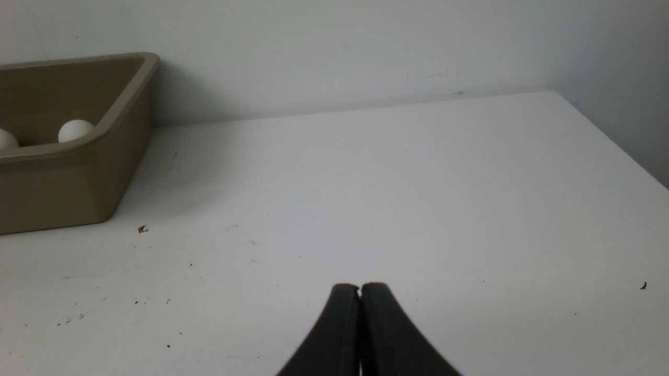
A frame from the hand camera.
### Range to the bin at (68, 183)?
0.380 meters

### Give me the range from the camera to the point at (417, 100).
0.599 meters

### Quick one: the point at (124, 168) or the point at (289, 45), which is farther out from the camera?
the point at (289, 45)

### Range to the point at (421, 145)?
0.505 meters

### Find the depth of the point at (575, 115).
0.542 meters

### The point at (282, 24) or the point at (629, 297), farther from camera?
the point at (282, 24)

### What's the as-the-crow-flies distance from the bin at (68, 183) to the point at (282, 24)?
0.280 meters

